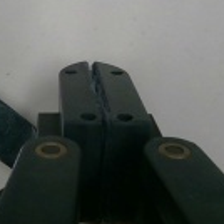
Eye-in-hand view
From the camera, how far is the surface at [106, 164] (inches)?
Roughly 3.1 in from the viewpoint.

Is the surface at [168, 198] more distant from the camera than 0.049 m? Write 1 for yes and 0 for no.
1

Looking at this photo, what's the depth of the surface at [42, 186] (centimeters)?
The surface at [42, 186] sits about 5.9 cm away.

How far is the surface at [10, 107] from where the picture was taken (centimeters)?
Looks like 10.5 cm.

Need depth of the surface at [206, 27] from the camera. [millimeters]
The surface at [206, 27] sits about 120 mm away.

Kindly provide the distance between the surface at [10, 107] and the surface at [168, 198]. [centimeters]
Approximately 6.0 cm.

